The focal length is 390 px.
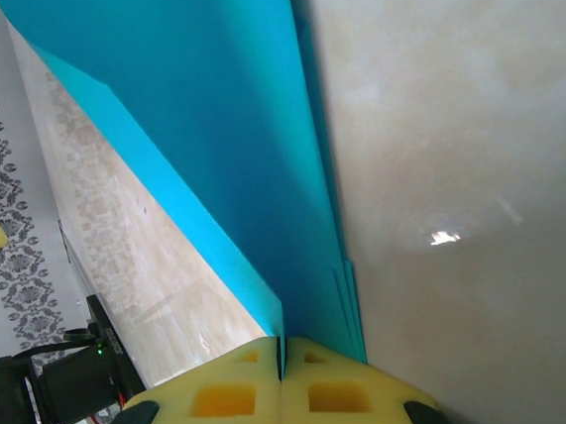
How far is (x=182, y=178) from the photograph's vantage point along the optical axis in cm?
8.4

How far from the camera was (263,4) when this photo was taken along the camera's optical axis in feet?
0.21

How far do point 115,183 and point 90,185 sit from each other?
3.32 inches

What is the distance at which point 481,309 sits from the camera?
5.3 cm

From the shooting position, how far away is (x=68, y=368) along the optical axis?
0.36 m

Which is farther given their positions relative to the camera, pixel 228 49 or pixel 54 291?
pixel 54 291

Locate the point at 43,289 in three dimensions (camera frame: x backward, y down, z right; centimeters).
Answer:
(-63.3, 12.8, -39.4)

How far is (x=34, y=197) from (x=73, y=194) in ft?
0.86

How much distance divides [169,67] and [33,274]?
0.67 metres

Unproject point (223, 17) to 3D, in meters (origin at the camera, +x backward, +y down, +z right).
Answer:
(-0.072, -0.036, -0.011)

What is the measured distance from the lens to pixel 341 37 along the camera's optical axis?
0.198 ft

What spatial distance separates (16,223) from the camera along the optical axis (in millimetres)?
575

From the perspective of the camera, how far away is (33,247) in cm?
60.0

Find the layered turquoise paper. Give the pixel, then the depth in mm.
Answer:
(193, 118), 80 mm

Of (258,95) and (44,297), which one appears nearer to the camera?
(258,95)

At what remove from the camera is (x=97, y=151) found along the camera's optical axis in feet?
0.76

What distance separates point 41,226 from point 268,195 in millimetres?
638

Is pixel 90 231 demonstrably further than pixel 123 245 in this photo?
Yes
